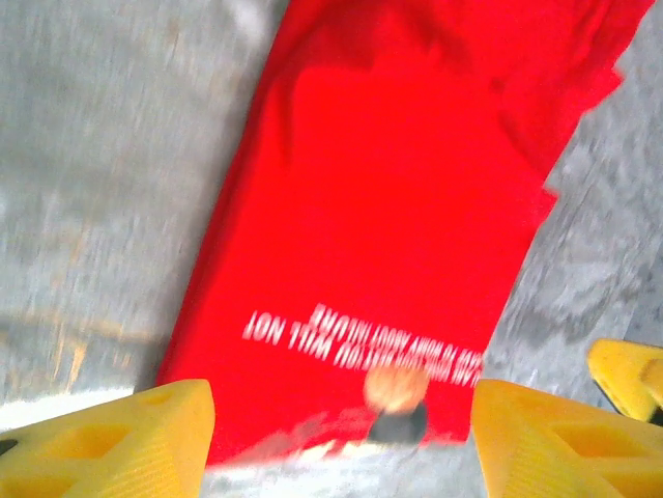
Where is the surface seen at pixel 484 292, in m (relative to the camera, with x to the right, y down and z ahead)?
(0.103, 0.030, 0.284)

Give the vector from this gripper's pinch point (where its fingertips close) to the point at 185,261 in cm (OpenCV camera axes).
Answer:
(-6.6, -3.0, 8.1)

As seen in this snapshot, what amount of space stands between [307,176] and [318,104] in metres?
0.03

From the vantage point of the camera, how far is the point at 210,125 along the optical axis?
0.16 metres

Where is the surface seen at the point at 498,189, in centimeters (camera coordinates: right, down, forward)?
(10.4, -3.9, 25.9)

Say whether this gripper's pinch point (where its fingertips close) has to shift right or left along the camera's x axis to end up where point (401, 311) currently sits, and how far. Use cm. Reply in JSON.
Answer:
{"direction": "right", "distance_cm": 3.6}

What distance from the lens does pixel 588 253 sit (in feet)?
1.44

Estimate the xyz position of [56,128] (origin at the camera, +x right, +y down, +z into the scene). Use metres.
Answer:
(-0.094, -0.041, 0.134)

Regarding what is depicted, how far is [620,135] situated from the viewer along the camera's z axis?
1.309ft

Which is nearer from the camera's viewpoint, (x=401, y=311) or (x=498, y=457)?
(x=498, y=457)

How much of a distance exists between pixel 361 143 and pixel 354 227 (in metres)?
0.04

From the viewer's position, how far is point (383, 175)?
0.673 ft

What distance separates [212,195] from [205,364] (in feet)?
0.24

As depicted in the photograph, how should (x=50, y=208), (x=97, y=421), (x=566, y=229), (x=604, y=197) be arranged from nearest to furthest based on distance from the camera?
(x=97, y=421), (x=50, y=208), (x=566, y=229), (x=604, y=197)

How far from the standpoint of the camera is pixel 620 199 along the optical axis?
446 millimetres

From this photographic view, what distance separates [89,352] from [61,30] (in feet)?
0.38

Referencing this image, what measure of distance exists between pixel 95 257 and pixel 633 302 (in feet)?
2.26

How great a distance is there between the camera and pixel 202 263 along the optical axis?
0.17 metres

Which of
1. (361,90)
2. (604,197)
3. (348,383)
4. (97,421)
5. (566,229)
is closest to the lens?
(97,421)

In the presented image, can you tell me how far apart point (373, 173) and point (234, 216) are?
7.3cm

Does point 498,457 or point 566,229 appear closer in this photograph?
point 498,457

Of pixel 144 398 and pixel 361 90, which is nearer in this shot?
pixel 144 398

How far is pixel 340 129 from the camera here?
18.4 cm

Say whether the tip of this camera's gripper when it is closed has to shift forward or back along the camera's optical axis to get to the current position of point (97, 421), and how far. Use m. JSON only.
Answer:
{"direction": "back", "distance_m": 0.021}

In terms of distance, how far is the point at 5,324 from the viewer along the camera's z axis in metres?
0.14

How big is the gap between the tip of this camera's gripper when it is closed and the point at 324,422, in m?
0.14

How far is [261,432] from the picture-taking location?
200 millimetres
